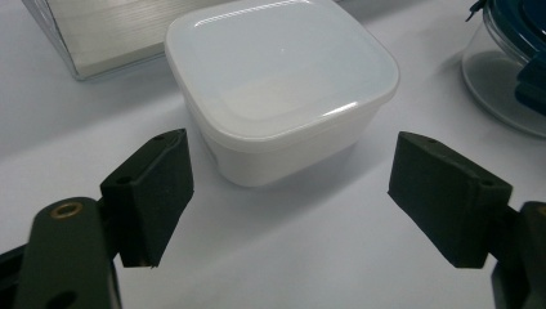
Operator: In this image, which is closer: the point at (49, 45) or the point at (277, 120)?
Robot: point at (277, 120)
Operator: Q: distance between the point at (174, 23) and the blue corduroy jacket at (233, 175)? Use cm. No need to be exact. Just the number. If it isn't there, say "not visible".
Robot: not visible
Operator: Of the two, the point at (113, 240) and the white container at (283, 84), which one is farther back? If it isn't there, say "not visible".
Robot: white container at (283, 84)
